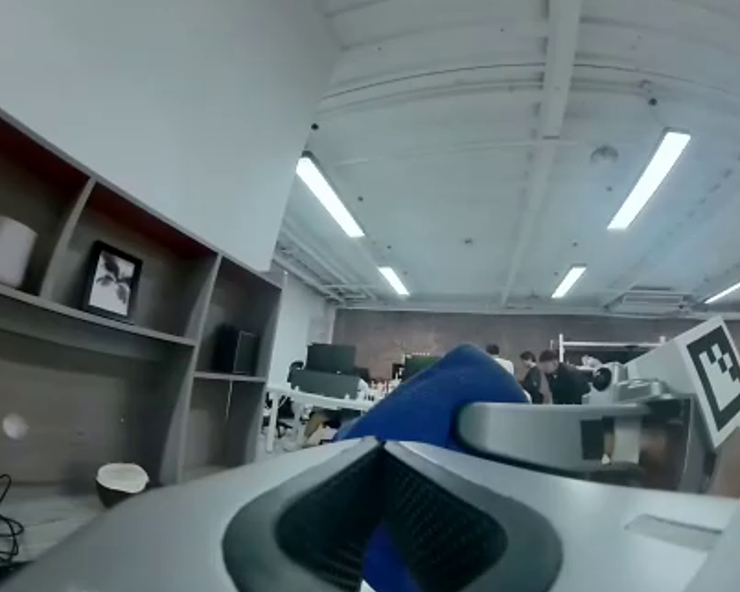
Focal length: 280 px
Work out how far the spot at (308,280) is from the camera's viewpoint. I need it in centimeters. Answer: ~458.0 centimeters
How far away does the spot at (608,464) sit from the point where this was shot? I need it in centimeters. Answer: ~9.5 centimeters
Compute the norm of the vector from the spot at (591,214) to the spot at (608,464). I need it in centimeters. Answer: ~346.6 centimeters
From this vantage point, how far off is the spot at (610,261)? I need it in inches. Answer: ~125.5 inches
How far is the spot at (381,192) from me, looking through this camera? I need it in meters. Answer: ~2.863 meters
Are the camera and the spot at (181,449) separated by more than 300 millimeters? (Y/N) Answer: Y
